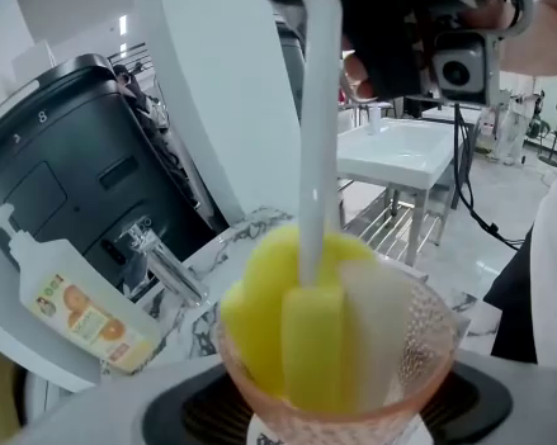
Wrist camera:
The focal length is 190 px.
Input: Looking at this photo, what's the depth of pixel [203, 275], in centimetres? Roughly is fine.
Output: It's roughly 38 centimetres from the lens.
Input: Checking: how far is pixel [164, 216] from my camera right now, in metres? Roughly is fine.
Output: 0.60 metres, roughly.
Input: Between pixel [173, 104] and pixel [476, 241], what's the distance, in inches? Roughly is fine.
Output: I get 70 inches.
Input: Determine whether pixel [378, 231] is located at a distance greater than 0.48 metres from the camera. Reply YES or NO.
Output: YES
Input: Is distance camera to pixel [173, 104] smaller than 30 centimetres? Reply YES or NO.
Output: NO
